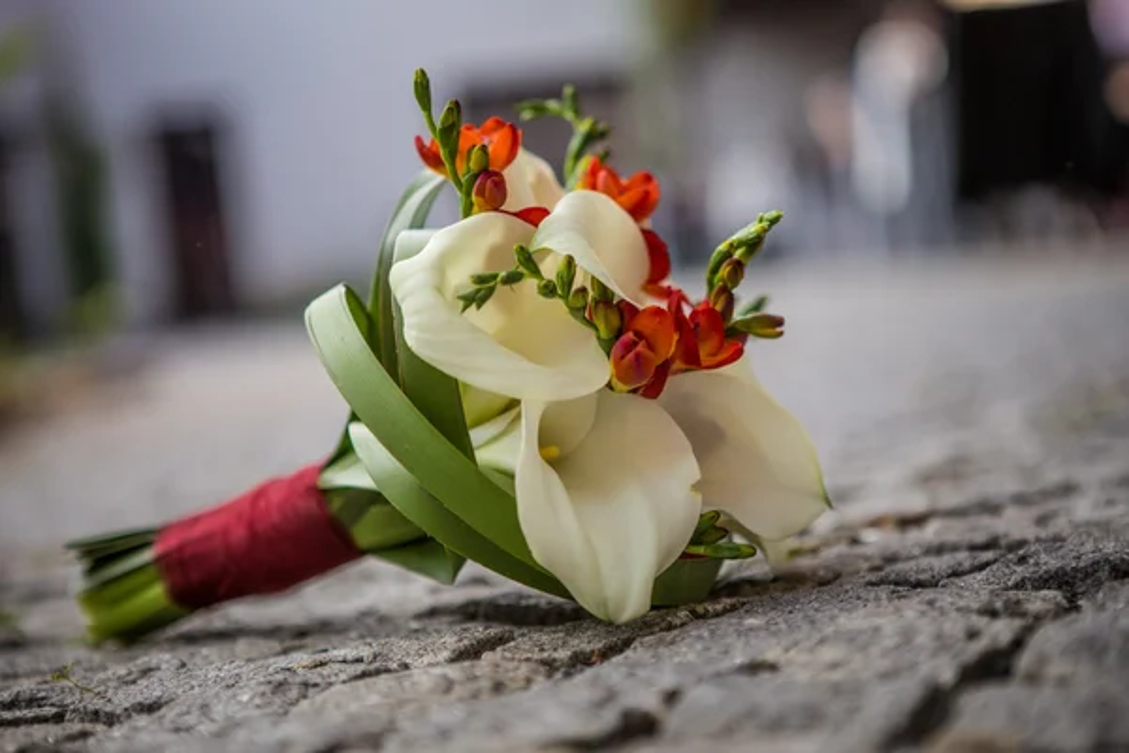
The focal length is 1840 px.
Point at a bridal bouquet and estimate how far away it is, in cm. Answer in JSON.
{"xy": [510, 405], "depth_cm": 70.7}
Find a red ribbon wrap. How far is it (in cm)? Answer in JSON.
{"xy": [253, 544], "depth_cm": 78.4}
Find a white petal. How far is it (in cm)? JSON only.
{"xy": [608, 503], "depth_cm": 64.9}
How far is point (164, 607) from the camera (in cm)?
81.6
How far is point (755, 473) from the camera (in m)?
0.70
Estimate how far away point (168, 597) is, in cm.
81.2
